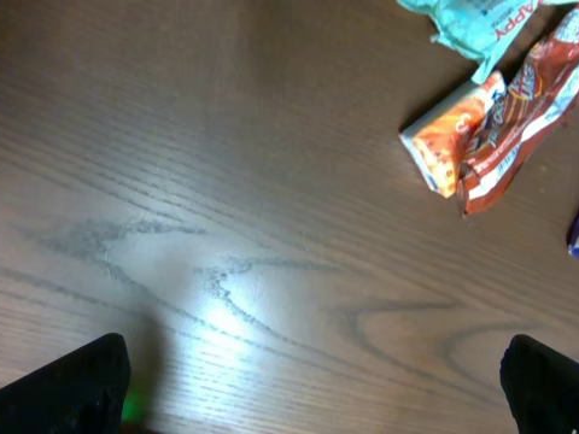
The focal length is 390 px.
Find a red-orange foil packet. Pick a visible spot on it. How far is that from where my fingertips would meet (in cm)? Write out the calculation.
Where the fingertips would meet: pixel (310, 356), depth ≈ 9.5 cm
Red-orange foil packet: pixel (548, 84), depth ≈ 25.2 cm
Ahead = object depth − fingertip depth = 25.2 − 9.5 = 15.7 cm
Right of the fingertips ≈ 15.3 cm
Down from the fingertips ≈ -12.0 cm
Straight-line distance = √(ahead² + right² + down²) = √(15.7² + 15.3² + (-12.0)²) = 25.0 cm
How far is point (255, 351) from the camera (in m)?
0.318
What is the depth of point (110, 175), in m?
0.259
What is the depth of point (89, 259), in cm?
27.4
